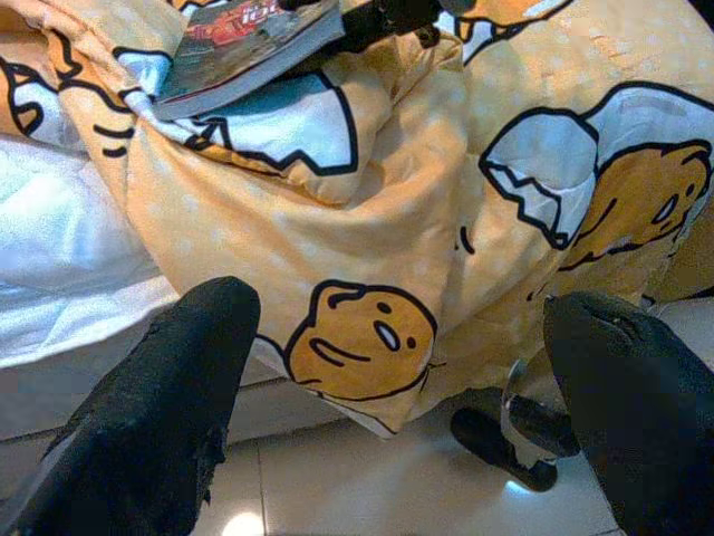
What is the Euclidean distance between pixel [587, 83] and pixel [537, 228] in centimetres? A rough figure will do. approx. 12cm
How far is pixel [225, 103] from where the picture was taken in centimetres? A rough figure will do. approx. 30cm
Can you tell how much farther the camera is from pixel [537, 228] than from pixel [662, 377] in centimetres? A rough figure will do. approx. 33cm
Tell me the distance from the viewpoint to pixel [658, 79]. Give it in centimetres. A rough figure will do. approx. 36cm
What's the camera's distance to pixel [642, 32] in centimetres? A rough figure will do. approx. 37cm
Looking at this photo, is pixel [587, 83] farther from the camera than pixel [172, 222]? yes
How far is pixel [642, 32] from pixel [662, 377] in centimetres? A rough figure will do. approx. 41cm
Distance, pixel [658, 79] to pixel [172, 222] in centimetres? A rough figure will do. approx. 39cm
